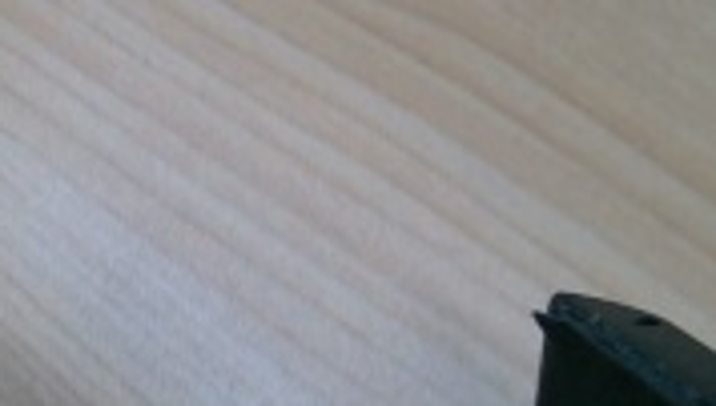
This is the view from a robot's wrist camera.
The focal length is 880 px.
1. Need depth of the spot at pixel column 339, row 279 from the camera.
A: 119.1 cm B: 27.4 cm C: 13.2 cm D: 57.1 cm
C
2. Determine whether the spot at pixel column 30, row 154 is located at a distance greater than 20 cm from the camera.
A: No B: Yes
A
3. Tell me the distance from the viewpoint to the spot at pixel column 701, row 259.
A: 4.1 cm B: 8.0 cm C: 15.7 cm
C
4. Camera distance of the spot at pixel column 150, row 299?
A: 12.0 cm B: 17.2 cm
A
5. Is it the case that the spot at pixel column 102, row 311 is closer to the camera than the spot at pixel column 565, row 98?
A: Yes B: No
A
6. What's the distance to the spot at pixel column 118, row 134 from the camera position?
A: 13.2 cm B: 27.5 cm
A
